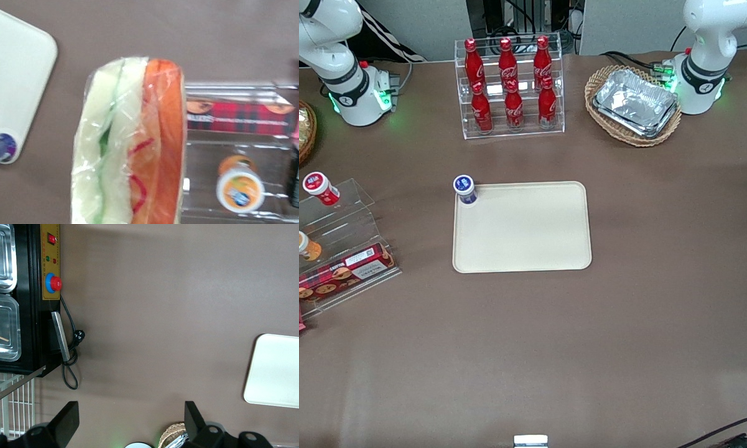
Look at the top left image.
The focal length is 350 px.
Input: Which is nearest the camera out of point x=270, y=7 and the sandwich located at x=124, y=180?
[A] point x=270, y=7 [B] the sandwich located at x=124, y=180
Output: [B]
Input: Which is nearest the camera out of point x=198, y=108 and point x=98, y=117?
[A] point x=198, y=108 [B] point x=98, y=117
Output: [B]
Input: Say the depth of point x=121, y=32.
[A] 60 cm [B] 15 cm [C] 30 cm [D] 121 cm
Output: [A]
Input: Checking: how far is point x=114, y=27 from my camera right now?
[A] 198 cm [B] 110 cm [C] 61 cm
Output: [C]
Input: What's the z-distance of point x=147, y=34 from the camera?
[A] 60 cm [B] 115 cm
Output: [A]
